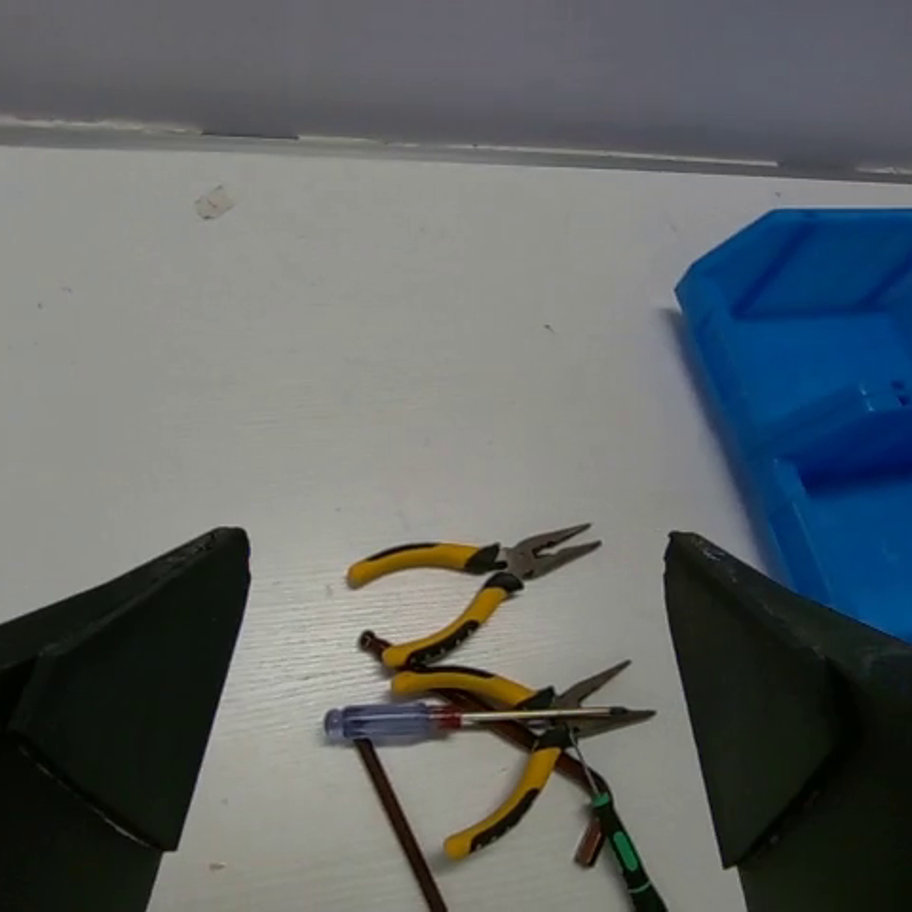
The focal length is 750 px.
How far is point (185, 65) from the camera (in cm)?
53.8
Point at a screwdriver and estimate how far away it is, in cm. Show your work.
Location: (377, 721)
Edges: (323, 725), (627, 710)
Span in pixels = √((627 − 323)² + (725 − 710)²) = 304 px
Physical span ≈ 17.8 cm
Distance = focal length × physical span ÷ span in pixels = 750 × 17.8 ÷ 304 = 43.9 cm
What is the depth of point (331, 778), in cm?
40.3
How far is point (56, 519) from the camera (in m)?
0.428
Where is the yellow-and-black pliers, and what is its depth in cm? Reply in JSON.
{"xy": [479, 683], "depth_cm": 42.3}
